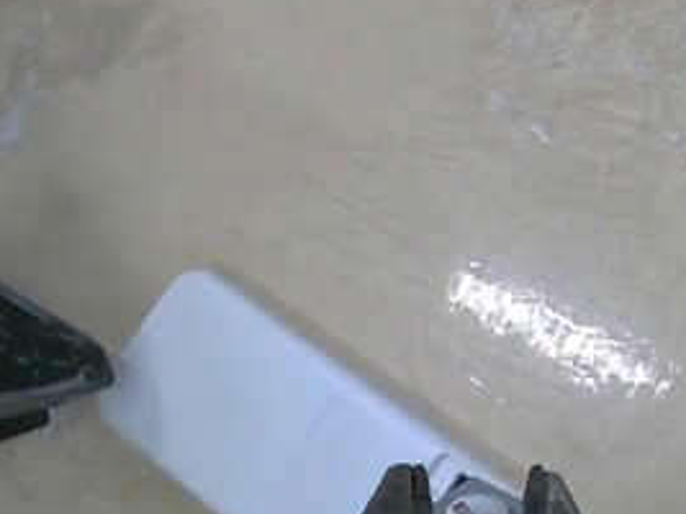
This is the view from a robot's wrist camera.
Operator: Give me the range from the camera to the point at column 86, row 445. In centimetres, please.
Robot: The camera is 32.1 centimetres from the point at column 86, row 445.
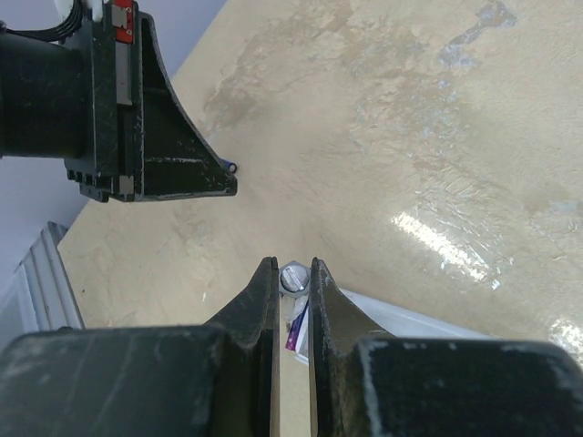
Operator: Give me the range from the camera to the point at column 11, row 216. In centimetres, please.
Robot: The camera is 49.4 centimetres from the point at column 11, row 216.
